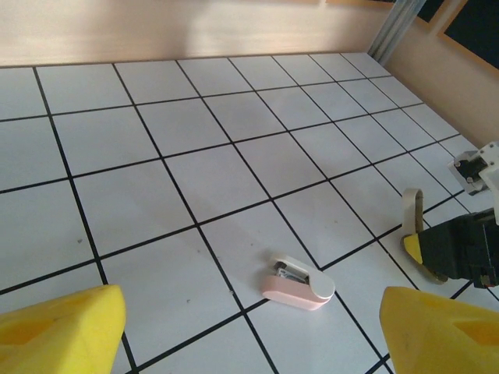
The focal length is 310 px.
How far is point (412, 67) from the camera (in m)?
0.733
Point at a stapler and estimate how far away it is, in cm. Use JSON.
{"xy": [299, 286], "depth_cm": 28.8}
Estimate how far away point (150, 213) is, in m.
0.320
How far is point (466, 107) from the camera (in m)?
0.660
